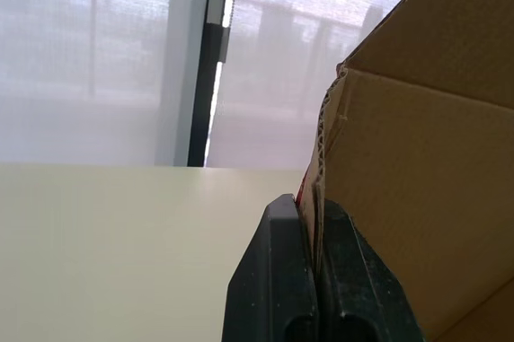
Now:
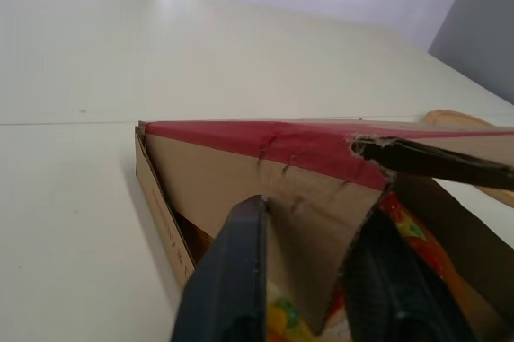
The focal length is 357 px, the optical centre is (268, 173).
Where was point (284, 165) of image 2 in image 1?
moved
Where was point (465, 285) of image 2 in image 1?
out of view
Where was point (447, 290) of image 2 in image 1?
on the gripper
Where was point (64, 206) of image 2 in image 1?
out of view
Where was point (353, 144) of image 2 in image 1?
on the gripper
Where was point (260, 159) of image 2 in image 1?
moved
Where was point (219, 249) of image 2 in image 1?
on the gripper
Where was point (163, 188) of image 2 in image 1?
out of view
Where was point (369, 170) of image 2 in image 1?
on the gripper
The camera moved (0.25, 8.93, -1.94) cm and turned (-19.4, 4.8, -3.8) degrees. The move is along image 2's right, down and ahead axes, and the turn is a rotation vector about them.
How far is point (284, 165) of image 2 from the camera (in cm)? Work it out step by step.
Match in image 1: it moved, so can't triangulate
Depth by eye ≈ 8.8 cm
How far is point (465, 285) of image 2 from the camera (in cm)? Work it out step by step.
Match in image 1: out of view, so can't triangulate
Depth by eye ≈ 22.9 cm
